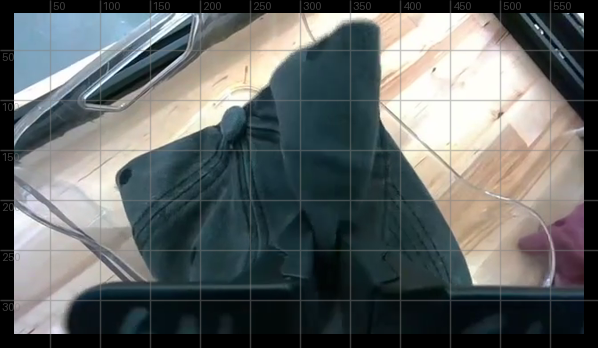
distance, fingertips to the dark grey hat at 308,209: 2 cm
